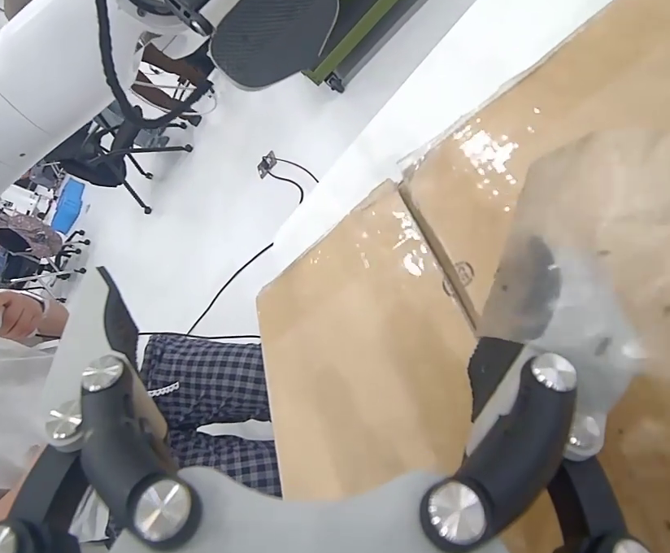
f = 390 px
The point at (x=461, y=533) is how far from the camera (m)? 0.057 m
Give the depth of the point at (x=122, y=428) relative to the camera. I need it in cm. 7.2 cm
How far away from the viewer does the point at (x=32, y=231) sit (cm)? 294.1 cm
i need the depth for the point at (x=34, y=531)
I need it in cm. 6.2 cm
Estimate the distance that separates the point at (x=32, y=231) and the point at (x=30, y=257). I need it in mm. 226 mm
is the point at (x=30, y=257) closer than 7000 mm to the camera yes
